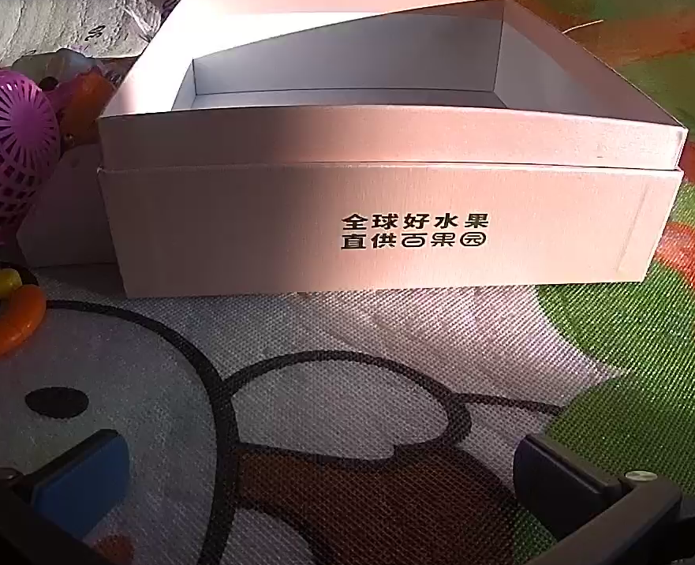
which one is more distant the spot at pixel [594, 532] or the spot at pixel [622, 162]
That's the spot at pixel [622, 162].

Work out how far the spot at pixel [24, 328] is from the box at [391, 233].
Around 13 cm.

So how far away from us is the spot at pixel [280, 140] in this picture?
It's 17 cm away.

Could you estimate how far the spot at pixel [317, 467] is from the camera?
That's 15 cm.

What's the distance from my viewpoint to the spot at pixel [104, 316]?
The camera is 19 cm from the spot at pixel [104, 316].

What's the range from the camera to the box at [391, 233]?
It's about 19 cm away.

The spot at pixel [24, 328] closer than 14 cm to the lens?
no

